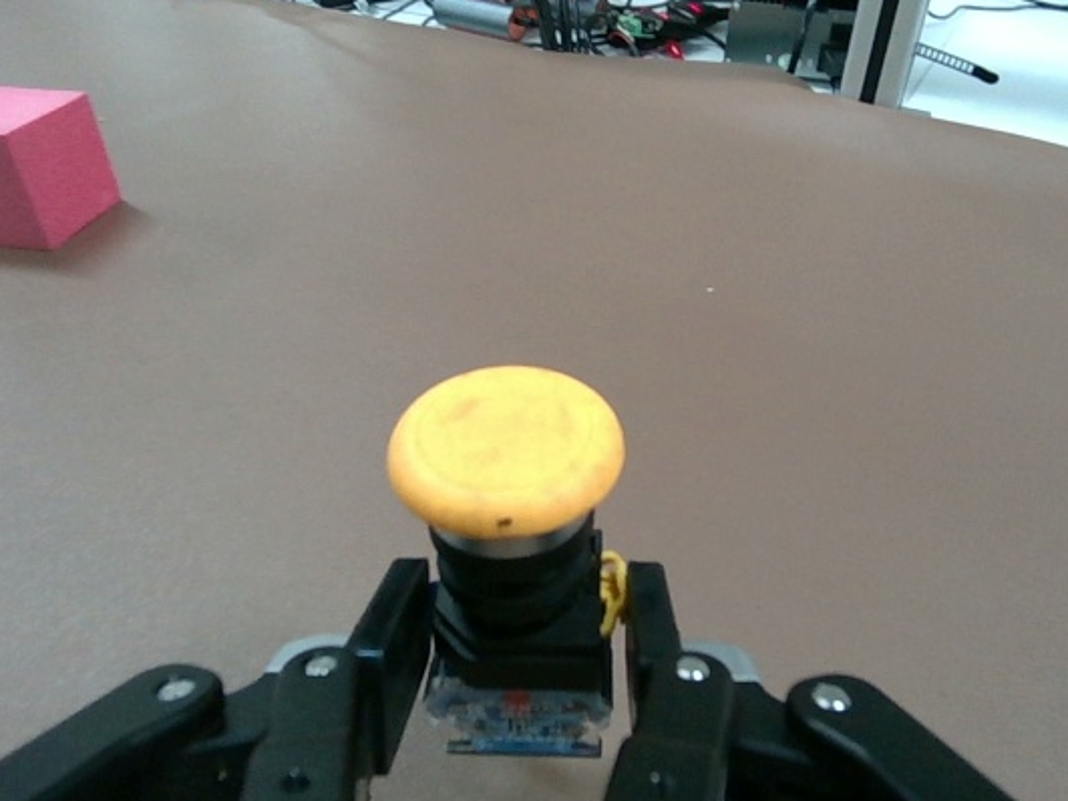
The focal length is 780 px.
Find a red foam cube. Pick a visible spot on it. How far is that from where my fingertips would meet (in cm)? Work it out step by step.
Where the fingertips would meet: pixel (526, 635), depth ≈ 16.4 cm
Red foam cube: pixel (17, 159), depth ≈ 34.7 cm
Forward = object depth − fingertip depth = 34.7 − 16.4 = 18.3 cm
Right of the fingertips ≈ -24.1 cm
Down from the fingertips ≈ -14.4 cm
Straight-line distance = √(forward² + right² + down²) = √(18.3² + (-24.1)² + (-14.4)²) = 33.5 cm
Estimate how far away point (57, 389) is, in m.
0.295
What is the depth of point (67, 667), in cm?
20.4
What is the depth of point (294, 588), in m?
0.225
